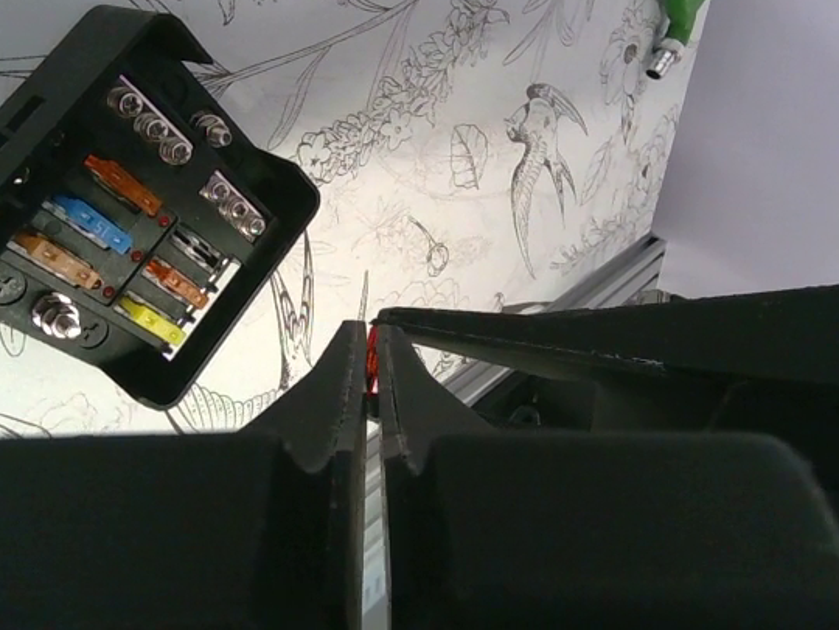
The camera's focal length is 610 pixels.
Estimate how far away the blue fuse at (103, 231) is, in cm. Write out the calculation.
Physical size ≈ 2.2 cm
Opposite edges: (56, 196), (129, 250)
Size in pixels = √((129 − 56)² + (250 − 196)²) = 91 px
Distance = focal length × physical size / size in pixels = 610 × 2.2 / 91 = 14.7 cm
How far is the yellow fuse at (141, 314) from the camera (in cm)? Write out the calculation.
Physical size ≈ 2.2 cm
Opposite edges: (119, 300), (181, 341)
Size in pixels = √((181 − 119)² + (341 − 300)²) = 74 px
Distance = focal length × physical size / size in pixels = 610 × 2.2 / 74 = 18.1 cm
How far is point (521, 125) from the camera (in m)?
0.37
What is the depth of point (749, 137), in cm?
58.9
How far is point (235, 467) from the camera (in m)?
0.03
